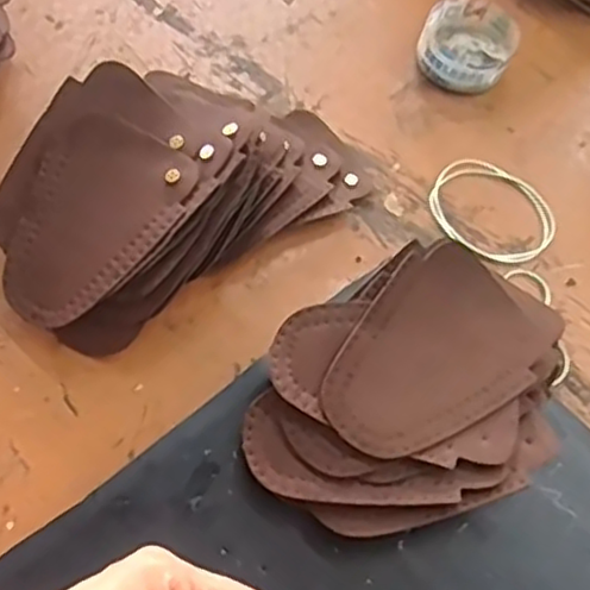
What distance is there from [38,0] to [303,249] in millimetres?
264

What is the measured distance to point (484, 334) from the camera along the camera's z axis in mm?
426

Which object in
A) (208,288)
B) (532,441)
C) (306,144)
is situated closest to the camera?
(532,441)

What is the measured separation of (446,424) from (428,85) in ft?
0.91

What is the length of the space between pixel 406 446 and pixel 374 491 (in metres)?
0.03

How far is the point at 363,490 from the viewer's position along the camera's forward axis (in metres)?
0.38

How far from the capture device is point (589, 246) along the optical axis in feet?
1.74

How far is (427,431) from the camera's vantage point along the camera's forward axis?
39.2 cm

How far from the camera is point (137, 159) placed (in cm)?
44.7

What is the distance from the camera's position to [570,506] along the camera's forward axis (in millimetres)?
417

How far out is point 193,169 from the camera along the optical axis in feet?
1.47

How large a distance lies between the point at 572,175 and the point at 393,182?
0.13 metres

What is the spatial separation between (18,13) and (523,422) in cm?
42.8

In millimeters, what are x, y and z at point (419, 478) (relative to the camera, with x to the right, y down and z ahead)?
(61, 91, 385)

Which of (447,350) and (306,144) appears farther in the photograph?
(306,144)

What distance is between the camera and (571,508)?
1.367 feet

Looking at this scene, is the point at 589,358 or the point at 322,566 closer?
the point at 322,566

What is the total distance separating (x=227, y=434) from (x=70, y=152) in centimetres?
18.9

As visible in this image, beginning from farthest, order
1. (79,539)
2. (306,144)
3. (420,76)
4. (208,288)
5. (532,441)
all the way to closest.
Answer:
(420,76) → (306,144) → (208,288) → (532,441) → (79,539)

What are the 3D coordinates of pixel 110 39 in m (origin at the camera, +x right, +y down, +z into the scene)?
(-0.131, -0.177, 0.552)

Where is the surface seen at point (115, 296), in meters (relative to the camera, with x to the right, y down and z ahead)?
(-0.099, 0.001, 0.423)

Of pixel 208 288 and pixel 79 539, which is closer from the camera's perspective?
pixel 79 539

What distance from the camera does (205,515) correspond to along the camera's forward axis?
384mm
